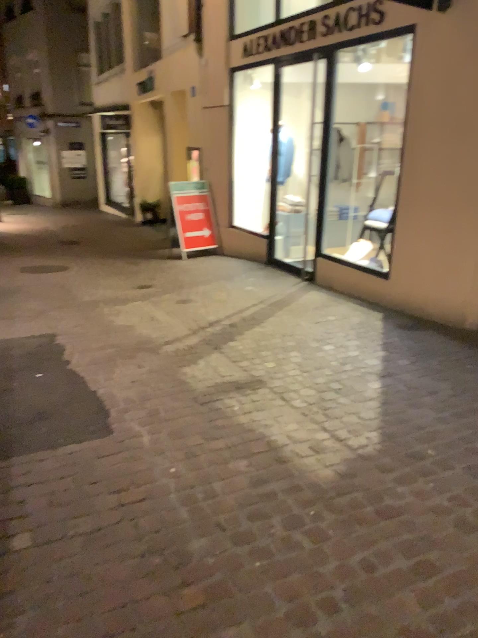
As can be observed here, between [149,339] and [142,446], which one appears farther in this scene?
[149,339]

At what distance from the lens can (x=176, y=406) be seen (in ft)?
10.1

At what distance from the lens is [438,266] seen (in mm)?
4461

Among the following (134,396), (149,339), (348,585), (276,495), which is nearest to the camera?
(348,585)

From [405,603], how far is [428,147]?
3.70 metres

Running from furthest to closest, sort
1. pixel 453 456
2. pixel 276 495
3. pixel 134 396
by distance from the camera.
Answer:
pixel 134 396 > pixel 453 456 > pixel 276 495

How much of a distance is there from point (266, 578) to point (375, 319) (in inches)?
128

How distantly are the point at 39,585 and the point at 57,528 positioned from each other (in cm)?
29

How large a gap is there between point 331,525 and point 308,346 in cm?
212

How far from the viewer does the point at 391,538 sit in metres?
1.97

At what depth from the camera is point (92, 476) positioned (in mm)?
2385

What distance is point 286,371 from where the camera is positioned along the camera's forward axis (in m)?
3.60

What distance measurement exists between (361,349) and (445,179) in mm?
1593

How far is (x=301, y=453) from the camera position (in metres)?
2.58

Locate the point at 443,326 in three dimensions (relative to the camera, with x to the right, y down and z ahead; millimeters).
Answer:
(1741, 123, 4438)

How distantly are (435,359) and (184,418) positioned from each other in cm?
191

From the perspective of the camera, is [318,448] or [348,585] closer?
[348,585]

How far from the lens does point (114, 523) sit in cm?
206

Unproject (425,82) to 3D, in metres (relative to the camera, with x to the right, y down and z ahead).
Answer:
(1.52, -1.86, 4.25)

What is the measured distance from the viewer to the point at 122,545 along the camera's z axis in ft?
6.35

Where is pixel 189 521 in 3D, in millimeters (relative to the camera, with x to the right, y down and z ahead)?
(-194, 828, 2076)

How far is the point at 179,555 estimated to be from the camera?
1887 millimetres
